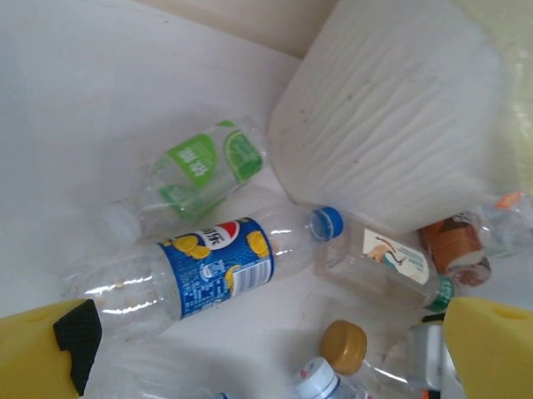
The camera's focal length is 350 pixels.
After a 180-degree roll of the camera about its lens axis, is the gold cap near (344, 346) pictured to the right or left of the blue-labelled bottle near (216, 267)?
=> left
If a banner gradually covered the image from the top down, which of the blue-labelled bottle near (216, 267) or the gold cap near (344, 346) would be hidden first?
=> the blue-labelled bottle
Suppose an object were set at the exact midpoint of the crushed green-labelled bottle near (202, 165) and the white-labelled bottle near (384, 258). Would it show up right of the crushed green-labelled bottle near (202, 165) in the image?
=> yes
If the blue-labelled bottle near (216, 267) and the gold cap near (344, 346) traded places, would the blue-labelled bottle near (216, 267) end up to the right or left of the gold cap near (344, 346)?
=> right
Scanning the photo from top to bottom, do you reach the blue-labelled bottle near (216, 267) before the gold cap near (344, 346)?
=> yes
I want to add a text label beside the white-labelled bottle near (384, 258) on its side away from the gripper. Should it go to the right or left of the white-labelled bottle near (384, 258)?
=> right
